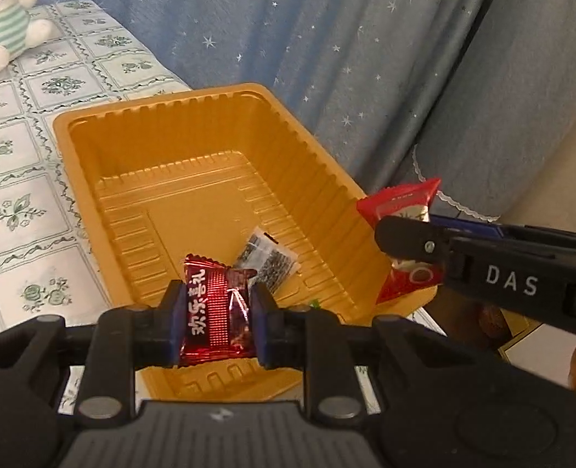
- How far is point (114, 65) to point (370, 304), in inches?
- ~16.8 inches.
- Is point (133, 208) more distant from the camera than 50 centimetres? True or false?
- False.
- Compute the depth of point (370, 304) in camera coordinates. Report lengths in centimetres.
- ~34.4 centimetres.
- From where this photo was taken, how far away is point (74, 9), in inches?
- ~22.1 inches.
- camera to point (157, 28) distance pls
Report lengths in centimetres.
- ~77.8 centimetres.
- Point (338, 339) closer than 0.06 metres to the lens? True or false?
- False.
